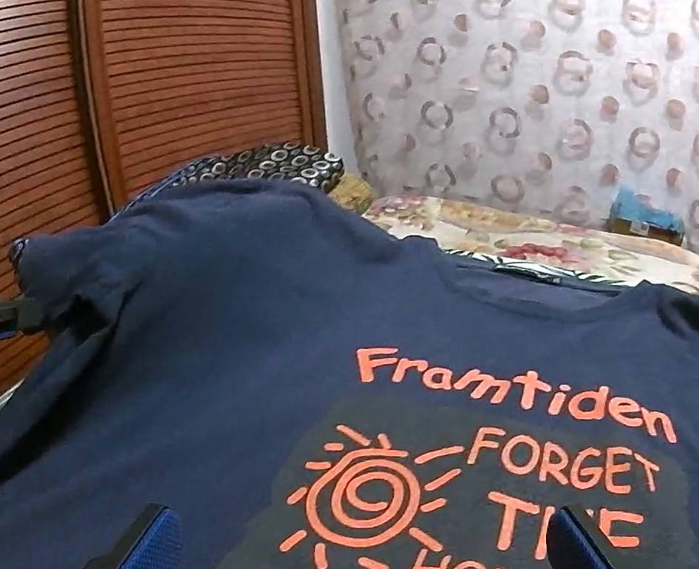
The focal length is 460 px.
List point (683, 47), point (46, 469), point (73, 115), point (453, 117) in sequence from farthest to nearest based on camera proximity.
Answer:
point (453, 117) → point (683, 47) → point (73, 115) → point (46, 469)

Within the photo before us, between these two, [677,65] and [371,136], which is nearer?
[677,65]

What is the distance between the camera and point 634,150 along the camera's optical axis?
1.697 m

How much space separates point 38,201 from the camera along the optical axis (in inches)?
28.79

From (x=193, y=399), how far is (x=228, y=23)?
1075 mm

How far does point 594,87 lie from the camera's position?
168.9 centimetres

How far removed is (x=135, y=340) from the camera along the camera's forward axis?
13.28 inches

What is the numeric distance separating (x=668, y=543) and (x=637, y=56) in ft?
6.695

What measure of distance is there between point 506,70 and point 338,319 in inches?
74.65

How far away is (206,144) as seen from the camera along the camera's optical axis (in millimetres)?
1078

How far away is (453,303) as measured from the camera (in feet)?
1.428

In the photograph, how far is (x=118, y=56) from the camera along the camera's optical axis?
2.630 ft

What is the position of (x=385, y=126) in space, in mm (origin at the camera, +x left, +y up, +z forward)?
(-175, 805, 2273)

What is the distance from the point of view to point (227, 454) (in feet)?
0.935

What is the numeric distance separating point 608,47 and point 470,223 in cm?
112.9

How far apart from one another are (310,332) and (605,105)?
1.908m

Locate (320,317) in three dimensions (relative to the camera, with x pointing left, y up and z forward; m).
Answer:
(0.026, -0.030, 0.420)

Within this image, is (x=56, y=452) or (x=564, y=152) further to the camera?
(x=564, y=152)

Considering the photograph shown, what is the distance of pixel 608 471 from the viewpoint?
0.239 meters

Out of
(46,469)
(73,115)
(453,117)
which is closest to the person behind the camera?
(46,469)

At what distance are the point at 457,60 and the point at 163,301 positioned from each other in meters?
2.021

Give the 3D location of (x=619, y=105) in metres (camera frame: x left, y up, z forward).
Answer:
(-1.121, 0.833, 1.659)

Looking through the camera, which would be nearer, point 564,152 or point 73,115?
point 73,115
